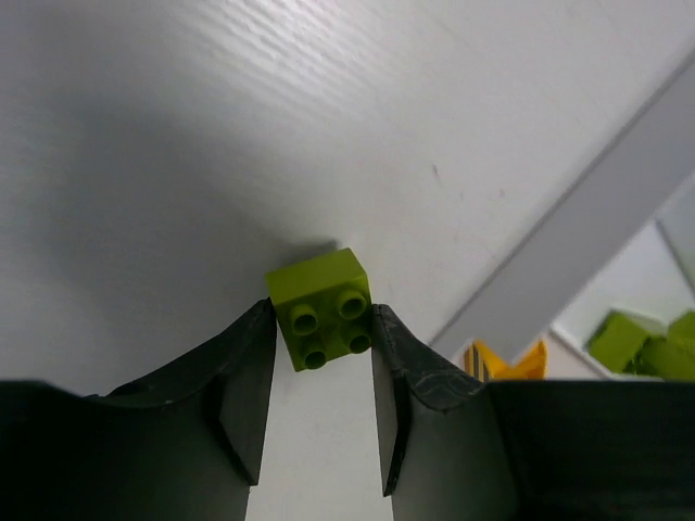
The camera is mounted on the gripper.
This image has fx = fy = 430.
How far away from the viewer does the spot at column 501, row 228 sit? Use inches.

About 7.2 in

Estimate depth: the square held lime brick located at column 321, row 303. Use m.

About 0.134 m

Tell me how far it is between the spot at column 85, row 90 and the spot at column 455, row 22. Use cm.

About 10.7 cm

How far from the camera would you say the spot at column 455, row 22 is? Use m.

About 0.131 m

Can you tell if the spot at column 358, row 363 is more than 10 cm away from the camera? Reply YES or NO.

YES

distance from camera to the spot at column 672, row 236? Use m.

About 0.232 m

